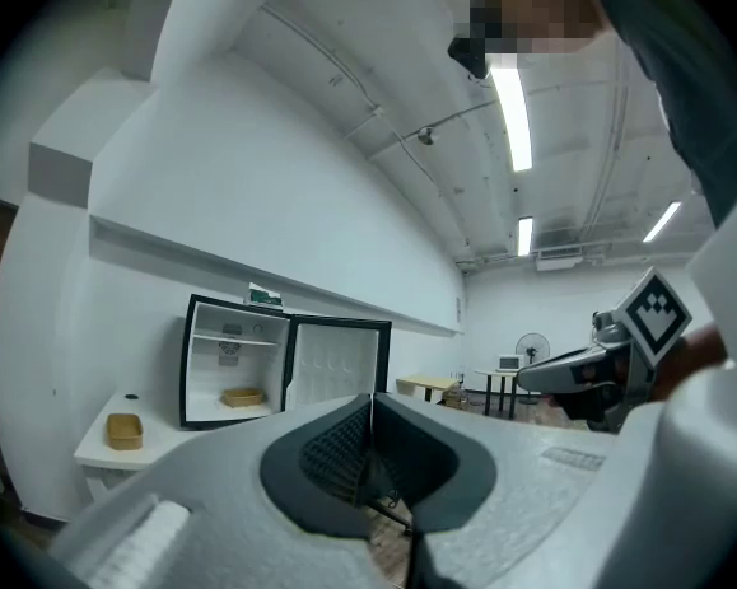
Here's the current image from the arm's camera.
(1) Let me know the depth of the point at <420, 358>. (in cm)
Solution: approximately 262.1 cm
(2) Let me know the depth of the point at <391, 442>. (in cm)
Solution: approximately 8.2 cm
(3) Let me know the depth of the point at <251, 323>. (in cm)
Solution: approximately 85.9 cm
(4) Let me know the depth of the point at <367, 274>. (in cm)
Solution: approximately 169.4 cm
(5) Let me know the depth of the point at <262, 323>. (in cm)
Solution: approximately 90.4 cm
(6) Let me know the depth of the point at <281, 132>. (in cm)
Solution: approximately 108.6 cm
